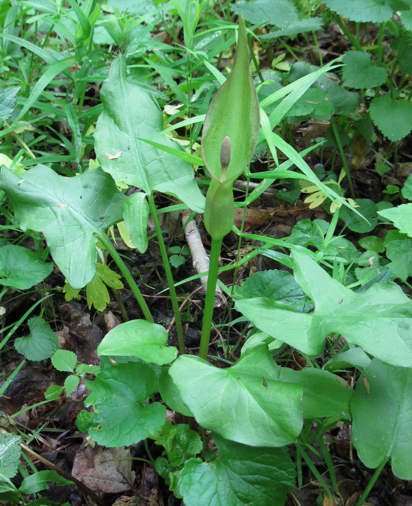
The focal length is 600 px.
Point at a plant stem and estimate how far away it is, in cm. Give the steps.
Position in the image: (167, 276)
Edge pixels: (151, 194), (184, 353)
Span in the image = √((184 - 151)² + (353 - 194)²) = 162 px
Actual span ≈ 17.1 cm
Distance = focal length · actual span / span in the image = 600 · 17.1 / 162 = 63.3 cm
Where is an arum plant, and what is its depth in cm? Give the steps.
Position in the image: (227, 160)
Edge pixels: (201, 357), (242, 18)
Span in the image = √((242 - 201)² + (357 - 18)²) = 341 px
Actual span ≈ 29.5 cm
Distance = focal length · actual span / span in the image = 600 · 29.5 / 341 = 51.9 cm
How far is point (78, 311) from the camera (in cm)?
77.6
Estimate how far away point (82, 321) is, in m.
0.77
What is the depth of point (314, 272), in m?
0.54
